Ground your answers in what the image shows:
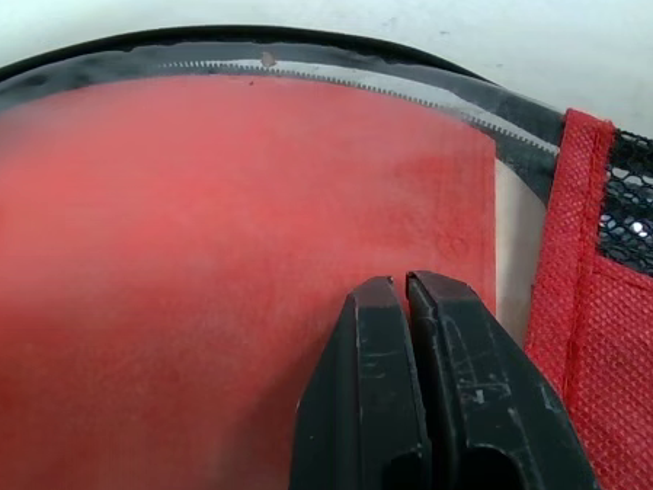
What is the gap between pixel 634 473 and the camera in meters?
0.09

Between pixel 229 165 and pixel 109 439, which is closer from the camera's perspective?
pixel 109 439

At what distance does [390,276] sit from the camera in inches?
4.14

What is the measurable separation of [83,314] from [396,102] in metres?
0.09

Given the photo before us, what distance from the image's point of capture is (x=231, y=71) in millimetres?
154

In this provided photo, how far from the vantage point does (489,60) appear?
0.20 meters

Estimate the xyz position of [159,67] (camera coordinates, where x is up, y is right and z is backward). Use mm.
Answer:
(48, -45, -154)

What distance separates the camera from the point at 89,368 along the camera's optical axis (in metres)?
0.10

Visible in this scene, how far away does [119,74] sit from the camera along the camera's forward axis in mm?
152

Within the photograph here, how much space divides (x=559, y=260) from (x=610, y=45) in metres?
0.14

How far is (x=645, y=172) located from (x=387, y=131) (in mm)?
58

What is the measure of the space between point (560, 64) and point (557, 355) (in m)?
0.14

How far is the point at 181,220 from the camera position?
0.12 metres

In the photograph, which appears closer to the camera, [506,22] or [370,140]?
[370,140]

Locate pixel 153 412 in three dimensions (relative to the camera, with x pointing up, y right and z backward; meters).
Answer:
(-0.027, -0.028, -0.095)

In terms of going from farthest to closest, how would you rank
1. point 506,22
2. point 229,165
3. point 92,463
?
point 506,22
point 229,165
point 92,463

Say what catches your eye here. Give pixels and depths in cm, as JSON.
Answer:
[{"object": "zip teeth", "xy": [359, 83], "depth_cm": 14.7}]

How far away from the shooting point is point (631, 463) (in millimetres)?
91
